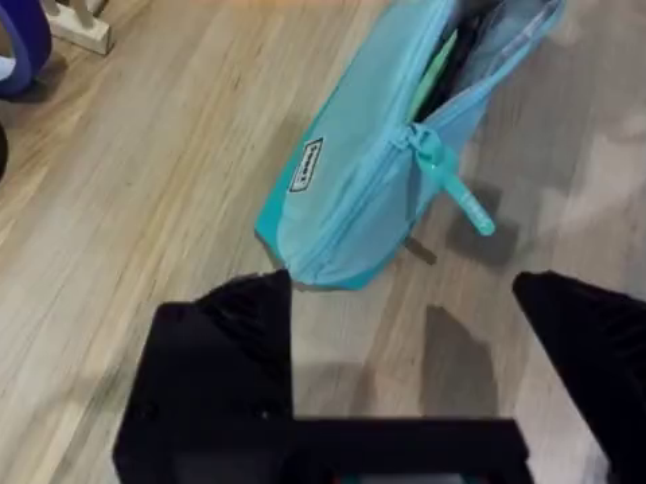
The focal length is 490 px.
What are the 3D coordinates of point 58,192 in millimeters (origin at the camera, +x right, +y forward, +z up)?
(-165, 297, 31)

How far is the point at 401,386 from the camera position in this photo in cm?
29.1

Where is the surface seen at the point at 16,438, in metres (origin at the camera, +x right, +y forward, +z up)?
(-0.166, 0.255, -0.107)

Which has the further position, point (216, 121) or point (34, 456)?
point (216, 121)

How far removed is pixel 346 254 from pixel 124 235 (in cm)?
14.1

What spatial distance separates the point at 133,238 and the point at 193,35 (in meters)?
0.153

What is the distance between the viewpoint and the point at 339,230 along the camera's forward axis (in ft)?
0.789

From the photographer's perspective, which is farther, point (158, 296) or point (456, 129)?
point (158, 296)

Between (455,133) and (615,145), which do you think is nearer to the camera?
(455,133)

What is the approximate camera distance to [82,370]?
269 millimetres

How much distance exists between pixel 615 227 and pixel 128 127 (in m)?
0.331

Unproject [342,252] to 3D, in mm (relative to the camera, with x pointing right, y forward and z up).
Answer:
(10, 250, -5)

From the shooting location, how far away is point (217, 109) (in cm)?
32.8

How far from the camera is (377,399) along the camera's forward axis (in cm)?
28.7

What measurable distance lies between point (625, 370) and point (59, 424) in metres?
0.265

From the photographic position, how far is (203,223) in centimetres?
30.4

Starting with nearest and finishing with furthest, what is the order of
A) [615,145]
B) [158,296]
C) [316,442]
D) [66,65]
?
[316,442]
[158,296]
[66,65]
[615,145]

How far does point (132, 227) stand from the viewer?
29.7 cm

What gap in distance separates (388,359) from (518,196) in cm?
14.3

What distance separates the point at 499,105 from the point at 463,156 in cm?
5.1

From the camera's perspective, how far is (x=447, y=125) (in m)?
0.236

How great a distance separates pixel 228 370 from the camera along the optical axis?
0.124 m

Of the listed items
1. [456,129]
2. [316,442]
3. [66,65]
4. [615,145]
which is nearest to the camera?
[316,442]
